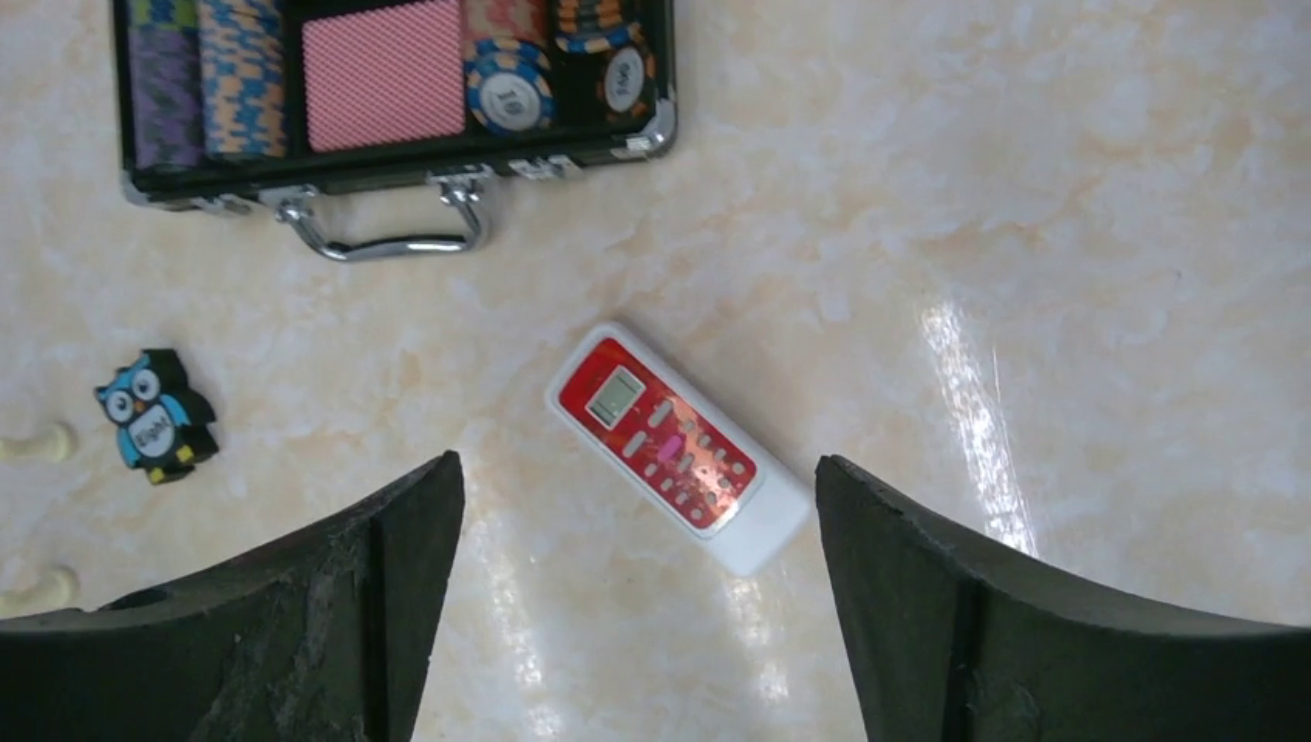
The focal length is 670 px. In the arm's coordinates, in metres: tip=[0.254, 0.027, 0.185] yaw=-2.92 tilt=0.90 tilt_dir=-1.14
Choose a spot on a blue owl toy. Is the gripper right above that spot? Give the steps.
Blue owl toy: at (161, 413)
Spot straight below the gripper: (734, 422)
Offset right in the image ≈ -0.325 m
Offset up in the image ≈ 0.000 m
Image right, in the arm's axes = (cos(yaw), sin(yaw)) = (cos(-2.92), sin(-2.92)) = (-0.976, -0.220)
Image up, in the arm's axes = (-sin(yaw), cos(yaw)) = (0.220, -0.976)
Move = offset right · image right + offset up · image up = -0.325 · (-0.976, -0.220) + 0.000 · (0.220, -0.976) = (0.317, 0.072) m
New position = tip + move = (0.254, 0.027) + (0.317, 0.072) = (0.571, 0.099) m
Distance to move = √(0.317² + 0.072²) = 0.325 m
Lined up (within 0.02 m)? 0.325 ≥ 0.02, so no
